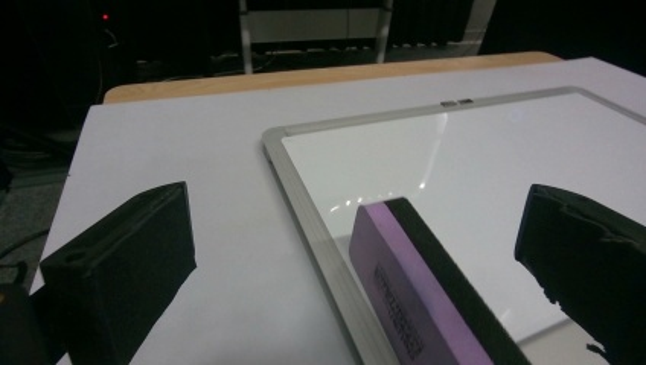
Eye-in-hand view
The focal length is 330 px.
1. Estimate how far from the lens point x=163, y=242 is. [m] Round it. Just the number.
0.07
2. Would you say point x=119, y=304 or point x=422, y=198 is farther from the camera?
point x=422, y=198
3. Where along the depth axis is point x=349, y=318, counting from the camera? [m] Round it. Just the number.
0.18
